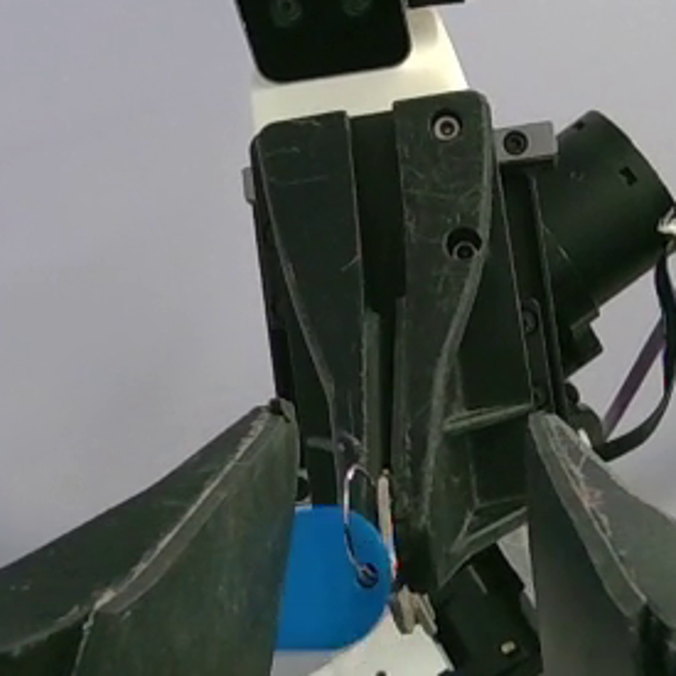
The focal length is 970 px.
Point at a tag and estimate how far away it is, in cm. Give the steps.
Location: (330, 613)
Edges: (328, 648), (343, 529)
Size in the image = √((343 − 328)² + (648 − 529)²) = 120 px
Physical size ≈ 1.8 cm
Depth = focal length × physical size ÷ size in the image = 970 × 1.8 ÷ 120 = 14.6 cm
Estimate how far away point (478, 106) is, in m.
0.226
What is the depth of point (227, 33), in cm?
72.5
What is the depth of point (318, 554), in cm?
15.2
